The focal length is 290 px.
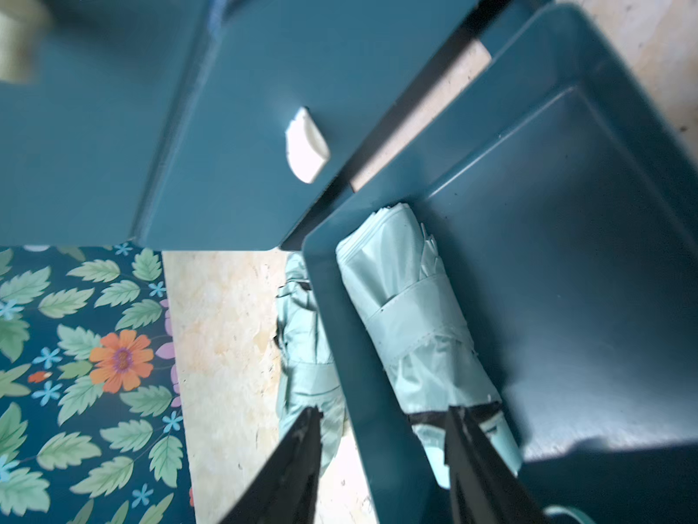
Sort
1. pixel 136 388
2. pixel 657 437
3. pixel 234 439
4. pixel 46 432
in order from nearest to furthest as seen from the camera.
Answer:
pixel 657 437, pixel 234 439, pixel 46 432, pixel 136 388

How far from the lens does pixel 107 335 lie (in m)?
0.590

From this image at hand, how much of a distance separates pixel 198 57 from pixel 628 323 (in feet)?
0.645

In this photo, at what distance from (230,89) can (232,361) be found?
0.390m

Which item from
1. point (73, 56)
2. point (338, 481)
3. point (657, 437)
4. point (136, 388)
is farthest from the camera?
point (136, 388)

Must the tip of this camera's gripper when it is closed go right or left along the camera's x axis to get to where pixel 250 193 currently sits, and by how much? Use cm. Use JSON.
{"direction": "left", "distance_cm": 5.6}

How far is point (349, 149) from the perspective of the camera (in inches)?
5.72

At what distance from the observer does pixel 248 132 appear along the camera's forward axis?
117 mm

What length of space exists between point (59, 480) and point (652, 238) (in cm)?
74.7

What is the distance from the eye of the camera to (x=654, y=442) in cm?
12.1

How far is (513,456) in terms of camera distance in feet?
0.497

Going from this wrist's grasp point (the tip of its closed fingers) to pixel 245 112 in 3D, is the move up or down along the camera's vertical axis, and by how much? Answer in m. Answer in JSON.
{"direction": "up", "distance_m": 0.100}

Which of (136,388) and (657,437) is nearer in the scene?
(657,437)

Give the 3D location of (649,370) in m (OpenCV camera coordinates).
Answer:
(0.135, 0.045, 0.121)

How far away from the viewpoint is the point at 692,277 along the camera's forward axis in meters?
0.111

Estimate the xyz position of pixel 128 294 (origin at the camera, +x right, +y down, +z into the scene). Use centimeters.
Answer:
(-44.2, 6.1, 63.3)

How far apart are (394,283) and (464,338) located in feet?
0.157

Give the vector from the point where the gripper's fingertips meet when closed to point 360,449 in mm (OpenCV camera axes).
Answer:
(-1, 52, 74)

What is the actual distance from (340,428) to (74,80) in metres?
0.236

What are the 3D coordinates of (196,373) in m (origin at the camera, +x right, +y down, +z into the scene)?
(-0.257, 0.176, 0.526)

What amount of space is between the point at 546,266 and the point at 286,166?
0.466ft

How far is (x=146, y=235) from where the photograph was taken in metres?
0.145

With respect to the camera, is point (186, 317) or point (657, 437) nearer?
point (657, 437)

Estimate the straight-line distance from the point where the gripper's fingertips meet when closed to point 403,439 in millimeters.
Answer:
113

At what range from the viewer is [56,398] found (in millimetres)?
520

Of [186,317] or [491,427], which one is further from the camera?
[186,317]

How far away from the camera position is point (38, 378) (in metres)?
0.516
